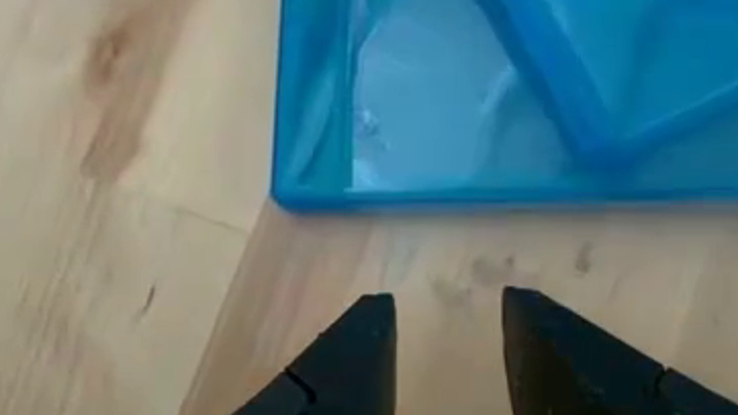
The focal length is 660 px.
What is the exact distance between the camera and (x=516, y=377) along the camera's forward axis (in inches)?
3.81

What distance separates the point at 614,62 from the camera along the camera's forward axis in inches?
5.98

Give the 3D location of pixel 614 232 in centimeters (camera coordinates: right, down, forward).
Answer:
(5.5, 0.6, 14.9)

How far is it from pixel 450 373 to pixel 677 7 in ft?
0.327

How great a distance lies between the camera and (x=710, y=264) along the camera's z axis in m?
0.144

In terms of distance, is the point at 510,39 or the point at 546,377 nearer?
the point at 546,377

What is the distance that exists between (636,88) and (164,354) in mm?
127

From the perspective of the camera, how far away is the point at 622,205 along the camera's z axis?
150 mm

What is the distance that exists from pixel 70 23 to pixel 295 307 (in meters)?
0.100

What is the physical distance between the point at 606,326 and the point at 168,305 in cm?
10.2

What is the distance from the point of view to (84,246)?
16.7 cm

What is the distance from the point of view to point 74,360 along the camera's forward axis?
0.531ft

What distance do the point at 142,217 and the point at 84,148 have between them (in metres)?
0.025

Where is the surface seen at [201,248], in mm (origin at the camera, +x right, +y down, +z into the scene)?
(-41, 10, 162)

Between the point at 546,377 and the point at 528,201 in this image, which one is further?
the point at 528,201

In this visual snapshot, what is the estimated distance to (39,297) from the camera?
0.546 ft

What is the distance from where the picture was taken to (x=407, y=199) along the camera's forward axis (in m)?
0.154

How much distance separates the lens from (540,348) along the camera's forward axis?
85 mm

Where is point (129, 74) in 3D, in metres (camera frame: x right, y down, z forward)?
(-0.063, -0.035, 0.174)

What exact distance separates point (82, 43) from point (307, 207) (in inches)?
3.09
